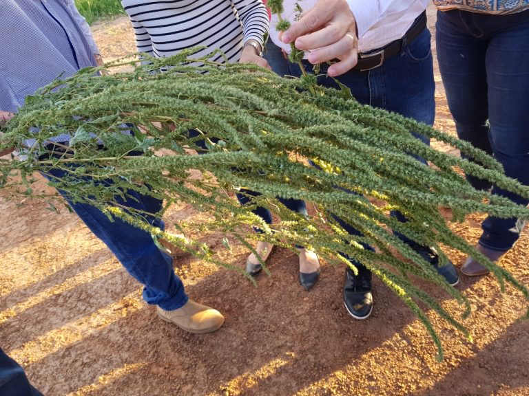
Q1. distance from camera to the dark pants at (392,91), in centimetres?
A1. 177

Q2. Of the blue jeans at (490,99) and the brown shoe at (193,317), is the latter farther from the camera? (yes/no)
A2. Yes

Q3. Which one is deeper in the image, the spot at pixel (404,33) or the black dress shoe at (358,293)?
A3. black dress shoe at (358,293)

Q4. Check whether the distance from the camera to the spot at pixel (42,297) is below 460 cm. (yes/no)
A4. Yes

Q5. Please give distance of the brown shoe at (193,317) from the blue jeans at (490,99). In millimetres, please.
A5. 1310

